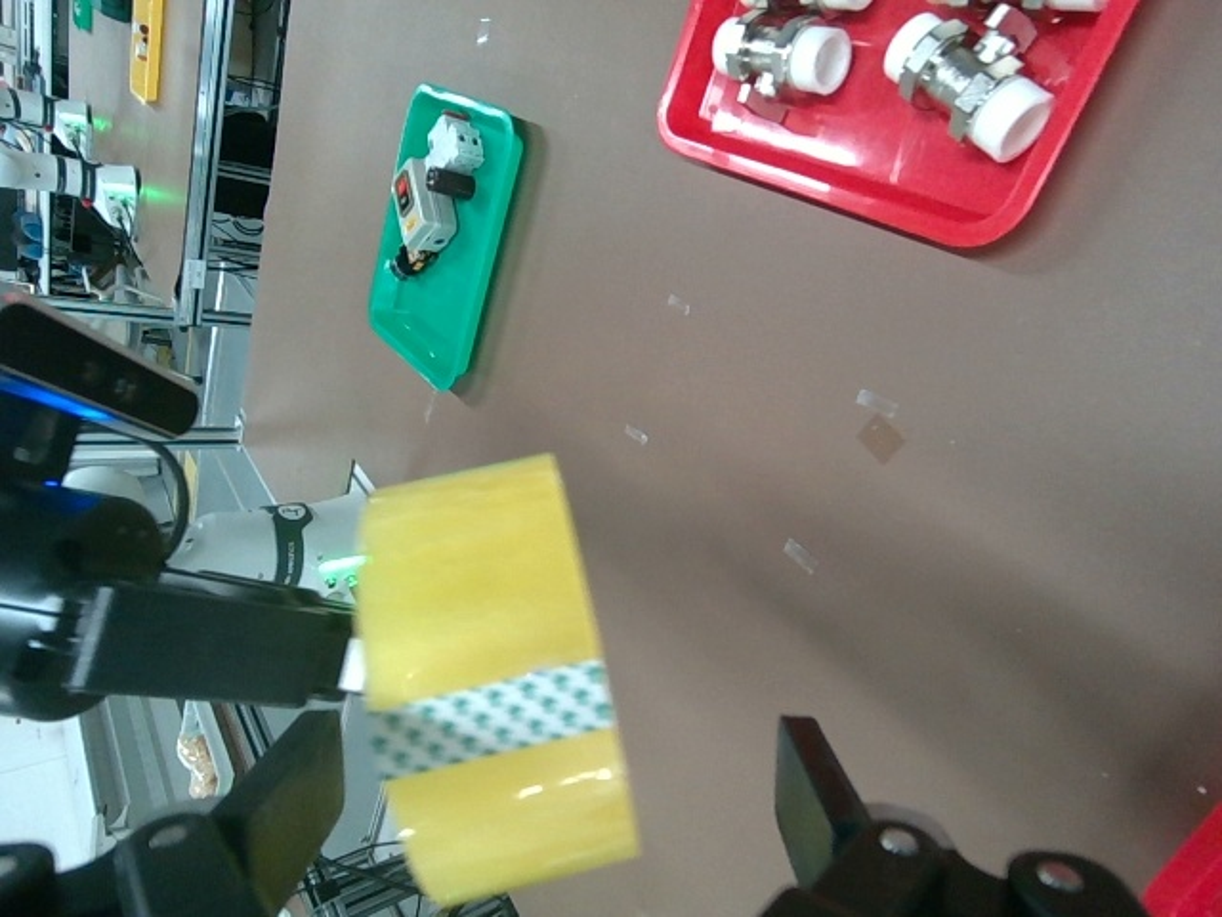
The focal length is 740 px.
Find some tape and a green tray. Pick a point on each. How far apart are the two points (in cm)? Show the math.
Tape: pixel (548, 705), depth ≈ 21.7 cm
Green tray: pixel (426, 316), depth ≈ 98.4 cm
Gap in the image plane ≈ 35.3 cm
Depth gap = 98.4 − 21.7 = 76.7 cm
Straight-line distance = √(gap in the image plane² + depth gap²) = √(35.3² + 76.7²) = 84.4 cm
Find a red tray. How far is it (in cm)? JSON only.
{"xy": [854, 151], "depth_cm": 52.5}
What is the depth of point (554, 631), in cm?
22.0
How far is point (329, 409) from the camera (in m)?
1.260
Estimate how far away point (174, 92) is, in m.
2.003
